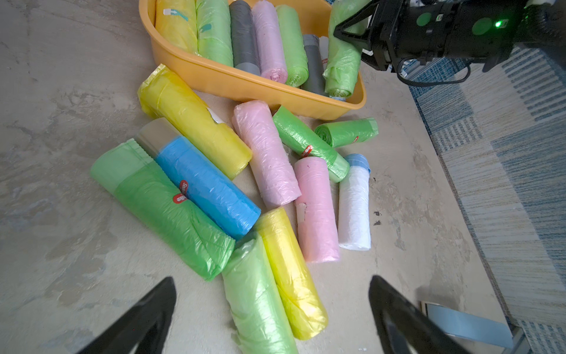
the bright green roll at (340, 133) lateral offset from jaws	Right: 11.5 cm
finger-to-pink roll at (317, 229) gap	16.6 cm
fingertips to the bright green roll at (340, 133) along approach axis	26.6 cm
